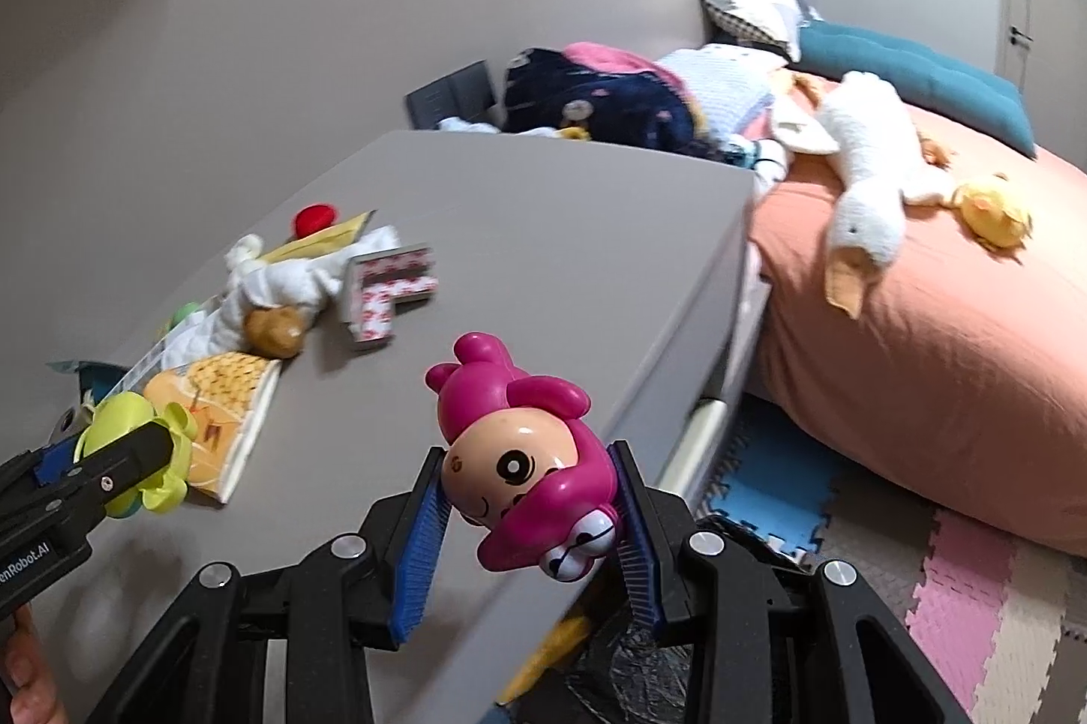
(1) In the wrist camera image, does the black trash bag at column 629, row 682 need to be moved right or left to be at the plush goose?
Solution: right
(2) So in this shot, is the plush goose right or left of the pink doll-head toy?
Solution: right
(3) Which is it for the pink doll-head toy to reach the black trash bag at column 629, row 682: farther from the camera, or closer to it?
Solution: farther
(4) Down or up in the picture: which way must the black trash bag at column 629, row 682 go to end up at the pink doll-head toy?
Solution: up
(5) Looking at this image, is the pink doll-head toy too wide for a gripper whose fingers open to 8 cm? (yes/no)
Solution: no
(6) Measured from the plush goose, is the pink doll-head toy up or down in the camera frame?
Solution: down
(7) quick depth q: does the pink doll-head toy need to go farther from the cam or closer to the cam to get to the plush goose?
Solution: farther
